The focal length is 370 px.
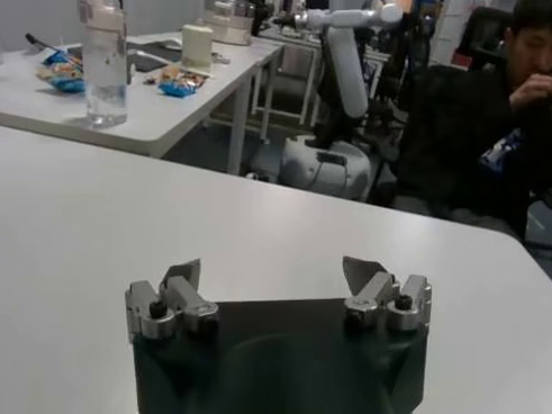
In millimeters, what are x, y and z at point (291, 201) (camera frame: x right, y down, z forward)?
(22, -7, 528)

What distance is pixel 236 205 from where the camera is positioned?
1.619ft

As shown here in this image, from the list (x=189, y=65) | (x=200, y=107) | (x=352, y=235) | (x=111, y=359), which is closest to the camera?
(x=111, y=359)

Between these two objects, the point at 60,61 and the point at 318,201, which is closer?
the point at 318,201

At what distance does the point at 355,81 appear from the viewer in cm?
206.1

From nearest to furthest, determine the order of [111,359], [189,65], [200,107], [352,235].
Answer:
[111,359] → [352,235] → [200,107] → [189,65]

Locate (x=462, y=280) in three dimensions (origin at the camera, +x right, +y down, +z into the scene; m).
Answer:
(0.216, 0.085, 0.425)

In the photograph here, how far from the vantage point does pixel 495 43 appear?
4.301 ft

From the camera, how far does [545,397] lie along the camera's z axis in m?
0.30

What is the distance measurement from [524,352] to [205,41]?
46.52 inches

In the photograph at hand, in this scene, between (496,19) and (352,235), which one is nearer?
(352,235)

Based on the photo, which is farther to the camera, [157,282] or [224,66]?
[224,66]

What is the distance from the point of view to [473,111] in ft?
4.03

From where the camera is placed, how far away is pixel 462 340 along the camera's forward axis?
1.122 ft

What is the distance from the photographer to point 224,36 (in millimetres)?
2072

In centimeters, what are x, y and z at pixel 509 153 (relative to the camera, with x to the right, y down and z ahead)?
(77.5, -17.7, 121.7)

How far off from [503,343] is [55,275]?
419mm

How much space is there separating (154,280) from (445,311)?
0.29 metres

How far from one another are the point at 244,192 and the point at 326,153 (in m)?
1.76

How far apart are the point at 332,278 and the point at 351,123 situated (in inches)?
77.88

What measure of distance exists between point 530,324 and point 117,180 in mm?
514

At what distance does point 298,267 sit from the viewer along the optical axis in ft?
1.31

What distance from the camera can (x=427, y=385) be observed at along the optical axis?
293 millimetres
